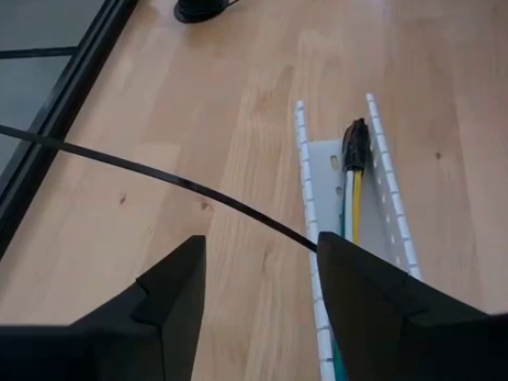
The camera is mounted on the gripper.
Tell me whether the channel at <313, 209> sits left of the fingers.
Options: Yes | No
No
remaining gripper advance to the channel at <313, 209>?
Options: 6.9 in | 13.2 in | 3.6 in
3.6 in
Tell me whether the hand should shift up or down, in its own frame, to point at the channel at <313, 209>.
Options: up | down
down
